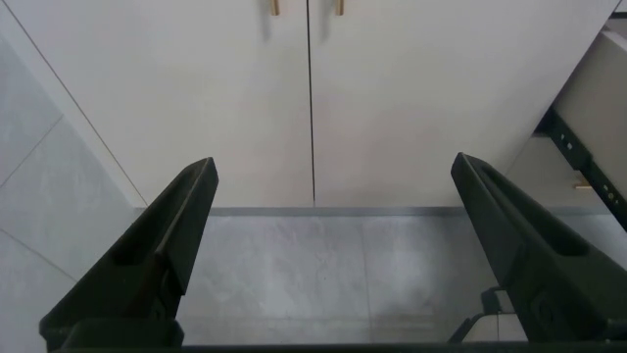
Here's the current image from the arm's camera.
which is deeper the surface at (544, 117) or the surface at (348, 22)
The surface at (544, 117).
The surface at (376, 276): how much farther than the surface at (399, 140) in mm?
Around 154 millimeters.
Quick one: depth of the surface at (458, 76) in mm?
Around 469 millimeters.
depth from camera for the surface at (49, 127)
I need it in mm.
Around 512 millimeters.
distance from camera to the surface at (307, 61) in mm?
Around 456 millimeters.
